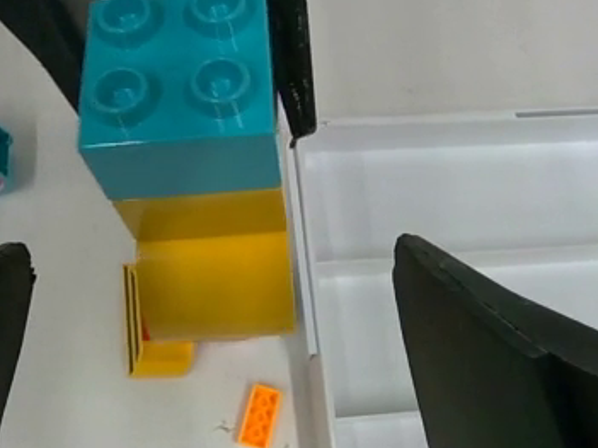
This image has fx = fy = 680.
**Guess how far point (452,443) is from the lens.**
It's roughly 118 mm from the lens.

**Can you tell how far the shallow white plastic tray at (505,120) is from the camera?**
The depth is 411 mm.

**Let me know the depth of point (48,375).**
Somewhere near 365 mm.

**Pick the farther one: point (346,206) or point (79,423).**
Point (346,206), I'd say.

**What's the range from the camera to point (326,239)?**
Depth: 406 mm.

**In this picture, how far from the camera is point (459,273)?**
Somewhere near 122 mm.

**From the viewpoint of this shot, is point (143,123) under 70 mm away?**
no

